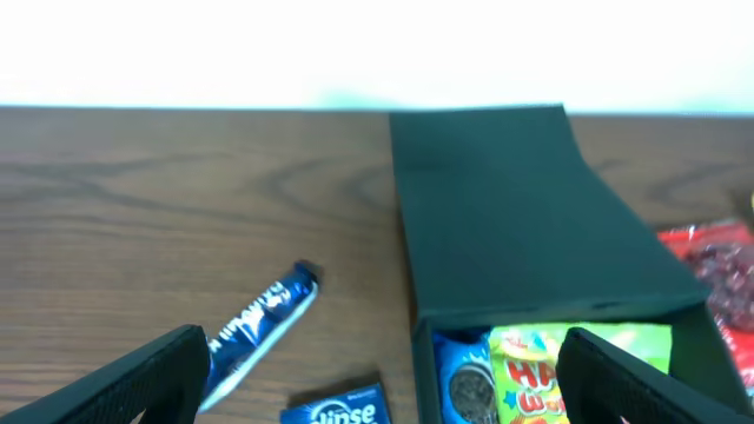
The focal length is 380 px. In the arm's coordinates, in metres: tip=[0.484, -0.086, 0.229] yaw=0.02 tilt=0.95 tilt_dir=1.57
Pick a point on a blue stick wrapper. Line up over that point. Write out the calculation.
Blue stick wrapper: pixel (262, 318)
Spot straight below the gripper: (370, 392)
Gap right in the image ~ -0.088 m
Gap up in the image ~ 0.054 m
Image right, in the arm's axes = (cos(yaw), sin(yaw)) = (cos(0.02), sin(0.02)) = (1.000, 0.020)
Image up, in the arm's axes = (-sin(yaw), cos(yaw)) = (-0.020, 1.000)
Move = gap right * image right + gap up * image up = -0.088 * (1.000, 0.020) + 0.054 * (-0.020, 1.000) = (-0.089, 0.052) m
New position = tip + move = (0.484, -0.086) + (-0.089, 0.052) = (0.395, -0.034) m
Length of the move = sqrt((-0.089)**2 + 0.052**2) = 0.103 m
Lined up before the move (within 0.02 m)? 0.103 >= 0.02, so no
